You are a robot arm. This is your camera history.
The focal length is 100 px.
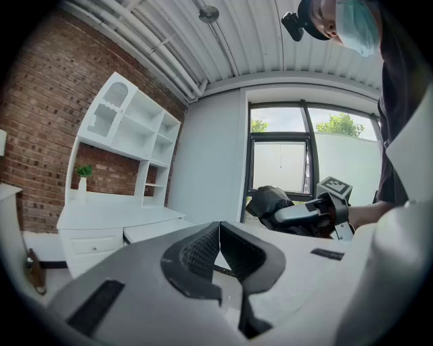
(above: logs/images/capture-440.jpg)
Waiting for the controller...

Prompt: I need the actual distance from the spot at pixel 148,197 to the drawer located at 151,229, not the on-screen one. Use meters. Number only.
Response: 0.79

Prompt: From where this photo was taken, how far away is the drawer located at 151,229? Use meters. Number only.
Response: 0.59

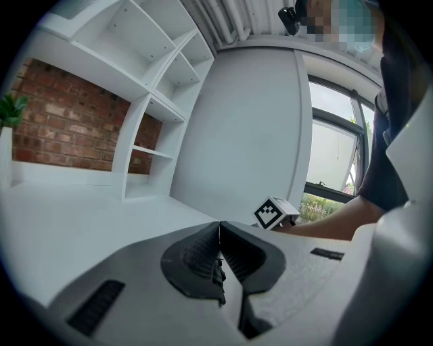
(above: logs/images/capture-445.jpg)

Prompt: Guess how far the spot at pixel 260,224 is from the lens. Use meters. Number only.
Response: 0.21

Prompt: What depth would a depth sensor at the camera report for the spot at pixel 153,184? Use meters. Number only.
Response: 0.66

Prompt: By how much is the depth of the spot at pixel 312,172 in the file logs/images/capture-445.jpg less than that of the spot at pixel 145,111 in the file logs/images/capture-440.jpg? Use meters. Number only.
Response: 0.15

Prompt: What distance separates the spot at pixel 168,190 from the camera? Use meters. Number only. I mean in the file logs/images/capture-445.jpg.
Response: 0.62

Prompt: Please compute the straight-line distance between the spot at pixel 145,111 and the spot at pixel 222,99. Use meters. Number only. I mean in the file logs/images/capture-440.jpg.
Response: 1.25

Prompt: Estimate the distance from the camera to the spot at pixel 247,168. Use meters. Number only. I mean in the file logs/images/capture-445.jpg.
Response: 0.78

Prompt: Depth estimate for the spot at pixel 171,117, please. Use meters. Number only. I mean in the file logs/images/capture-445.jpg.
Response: 0.56

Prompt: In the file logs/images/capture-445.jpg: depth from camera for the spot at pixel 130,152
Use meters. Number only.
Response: 0.36

